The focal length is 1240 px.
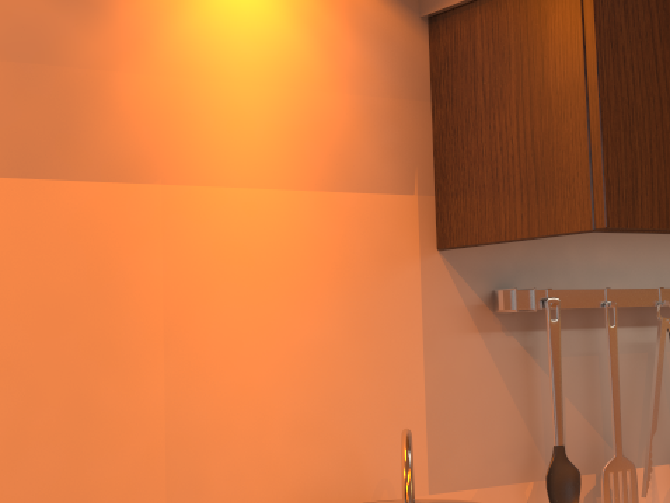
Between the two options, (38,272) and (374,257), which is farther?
(374,257)

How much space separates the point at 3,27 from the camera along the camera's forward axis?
131 centimetres

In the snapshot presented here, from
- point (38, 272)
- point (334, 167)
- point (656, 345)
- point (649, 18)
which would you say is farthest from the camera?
point (656, 345)

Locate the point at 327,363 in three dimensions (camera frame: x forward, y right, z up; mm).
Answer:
(1496, -9, -134)

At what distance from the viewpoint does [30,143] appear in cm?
132

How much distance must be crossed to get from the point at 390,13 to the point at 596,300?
481 mm

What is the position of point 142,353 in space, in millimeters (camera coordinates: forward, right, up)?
(1371, -209, -111)

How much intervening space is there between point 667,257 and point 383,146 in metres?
0.52

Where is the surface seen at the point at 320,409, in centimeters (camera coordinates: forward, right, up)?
(149, -2, -19)

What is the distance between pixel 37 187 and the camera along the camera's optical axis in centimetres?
132

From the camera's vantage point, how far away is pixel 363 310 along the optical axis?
153 cm

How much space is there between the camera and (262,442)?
4.73 ft

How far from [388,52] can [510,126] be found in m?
0.20

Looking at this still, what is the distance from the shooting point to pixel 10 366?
1.29 metres

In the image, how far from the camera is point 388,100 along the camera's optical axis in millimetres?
1573

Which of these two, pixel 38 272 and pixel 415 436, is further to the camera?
pixel 415 436

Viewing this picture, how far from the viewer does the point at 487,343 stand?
5.35 ft

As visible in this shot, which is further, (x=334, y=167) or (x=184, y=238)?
(x=334, y=167)

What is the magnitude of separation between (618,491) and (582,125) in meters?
0.56

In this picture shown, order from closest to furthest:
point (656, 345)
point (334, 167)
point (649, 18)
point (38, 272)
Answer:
point (38, 272) < point (649, 18) < point (334, 167) < point (656, 345)

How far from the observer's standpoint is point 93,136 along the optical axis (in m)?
1.36

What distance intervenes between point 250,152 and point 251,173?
0.02 meters

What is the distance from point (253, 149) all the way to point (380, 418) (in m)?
0.36
